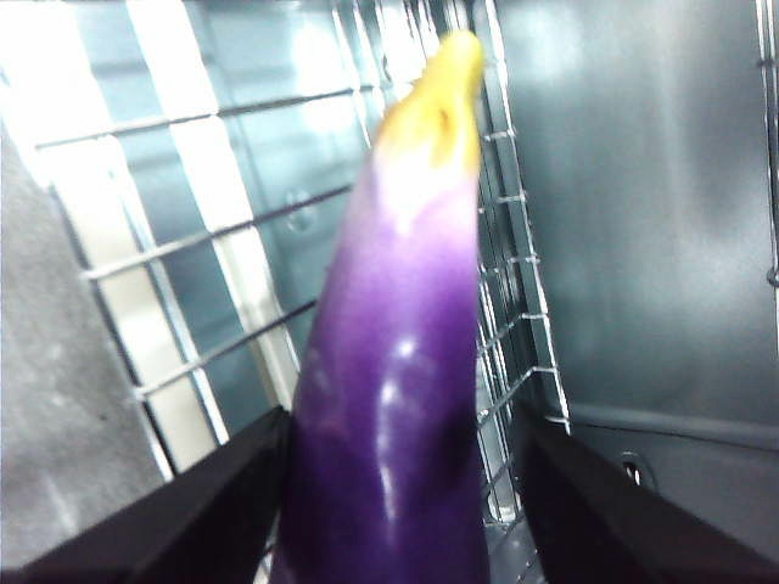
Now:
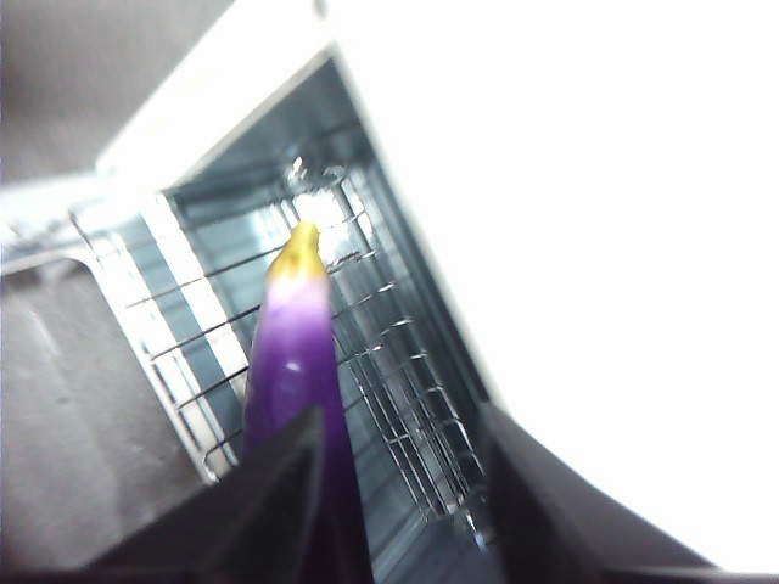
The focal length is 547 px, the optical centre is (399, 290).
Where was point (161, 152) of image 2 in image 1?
out of view
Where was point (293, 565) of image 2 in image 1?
on the gripper
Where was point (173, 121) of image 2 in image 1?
out of view
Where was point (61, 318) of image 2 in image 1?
out of view
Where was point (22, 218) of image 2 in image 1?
out of view
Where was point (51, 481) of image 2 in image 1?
out of view
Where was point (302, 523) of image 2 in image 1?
on the gripper
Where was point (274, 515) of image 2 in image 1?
on the gripper
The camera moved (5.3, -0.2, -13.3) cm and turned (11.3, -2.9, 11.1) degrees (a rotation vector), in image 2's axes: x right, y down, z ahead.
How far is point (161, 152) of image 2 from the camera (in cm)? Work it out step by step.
Match in image 1: out of view, so can't triangulate
Depth ≈ 25.1 cm
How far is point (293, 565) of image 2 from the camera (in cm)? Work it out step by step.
Match in image 1: it moves with the camera, so can't triangulate
Depth ≈ 10.1 cm
